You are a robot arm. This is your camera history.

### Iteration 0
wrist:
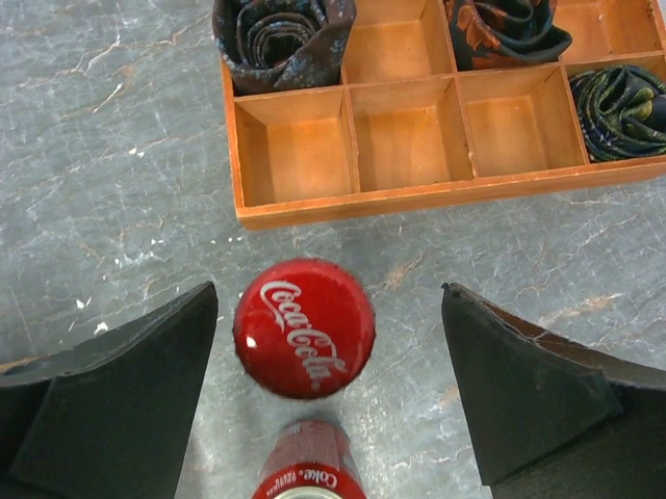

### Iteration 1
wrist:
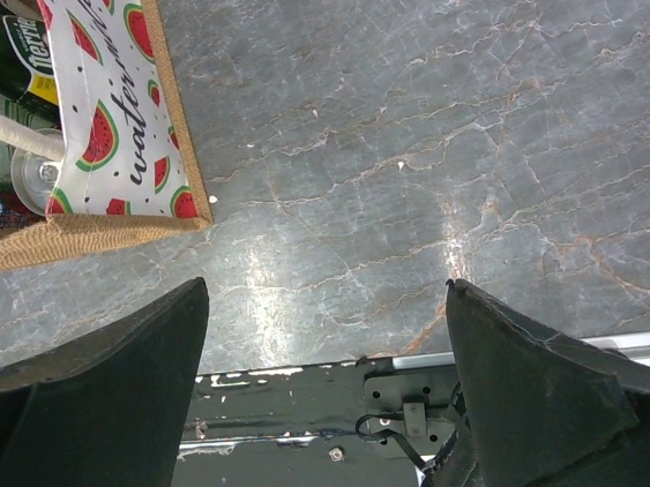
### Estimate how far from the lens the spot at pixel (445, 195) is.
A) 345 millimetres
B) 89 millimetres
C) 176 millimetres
A) 345 millimetres

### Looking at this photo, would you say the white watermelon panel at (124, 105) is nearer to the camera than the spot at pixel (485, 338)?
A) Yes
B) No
B) No

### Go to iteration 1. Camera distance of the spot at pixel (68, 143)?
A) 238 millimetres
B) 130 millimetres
A) 238 millimetres

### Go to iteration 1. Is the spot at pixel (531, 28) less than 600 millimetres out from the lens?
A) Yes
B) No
A) Yes

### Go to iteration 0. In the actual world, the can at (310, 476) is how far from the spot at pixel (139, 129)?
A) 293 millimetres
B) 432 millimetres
A) 293 millimetres

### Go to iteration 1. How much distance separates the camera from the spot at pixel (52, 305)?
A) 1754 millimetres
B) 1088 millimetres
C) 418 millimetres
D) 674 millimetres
C) 418 millimetres

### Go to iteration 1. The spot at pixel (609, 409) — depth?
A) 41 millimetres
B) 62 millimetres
B) 62 millimetres

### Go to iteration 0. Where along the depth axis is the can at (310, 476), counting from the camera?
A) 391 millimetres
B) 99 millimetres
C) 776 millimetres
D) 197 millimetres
D) 197 millimetres

